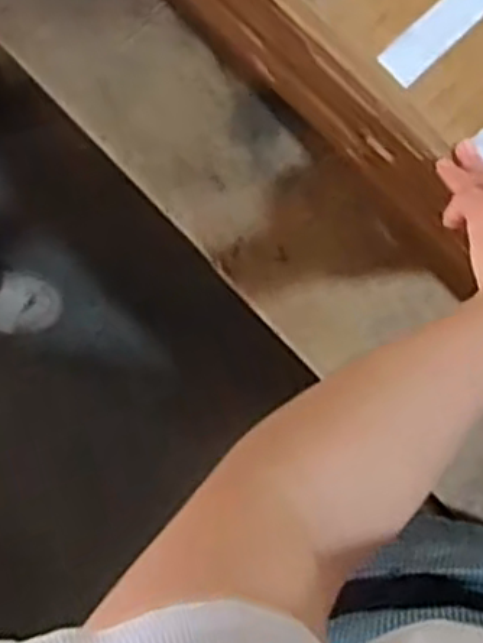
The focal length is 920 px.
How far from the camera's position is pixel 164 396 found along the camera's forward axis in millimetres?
1349

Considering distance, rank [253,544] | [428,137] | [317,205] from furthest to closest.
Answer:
[317,205], [428,137], [253,544]

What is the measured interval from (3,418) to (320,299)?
756 mm

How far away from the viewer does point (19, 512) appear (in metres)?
1.37

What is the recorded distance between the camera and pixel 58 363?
1.35m

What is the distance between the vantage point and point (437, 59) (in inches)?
23.31

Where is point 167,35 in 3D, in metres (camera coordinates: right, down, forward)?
(-0.064, -0.243, 0.766)

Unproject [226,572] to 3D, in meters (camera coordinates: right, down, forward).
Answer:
(-0.004, 0.085, 0.325)

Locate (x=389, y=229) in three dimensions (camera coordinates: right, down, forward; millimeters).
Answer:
(122, -76, 743)

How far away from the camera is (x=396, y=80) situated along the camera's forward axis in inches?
23.14

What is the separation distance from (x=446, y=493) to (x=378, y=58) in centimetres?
34.6

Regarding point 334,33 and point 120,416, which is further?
point 120,416

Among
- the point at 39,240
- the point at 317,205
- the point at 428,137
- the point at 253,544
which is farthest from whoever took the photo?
the point at 39,240

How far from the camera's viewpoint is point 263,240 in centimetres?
74.8

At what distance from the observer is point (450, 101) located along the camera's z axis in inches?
23.15

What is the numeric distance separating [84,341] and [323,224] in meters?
0.68

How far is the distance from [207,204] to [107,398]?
0.66 meters

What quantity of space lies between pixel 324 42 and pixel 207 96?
0.18 metres

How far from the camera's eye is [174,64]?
0.76 meters

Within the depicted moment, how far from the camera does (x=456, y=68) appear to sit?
591 mm

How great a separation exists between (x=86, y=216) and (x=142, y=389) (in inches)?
10.27

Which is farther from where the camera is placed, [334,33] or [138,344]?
[138,344]
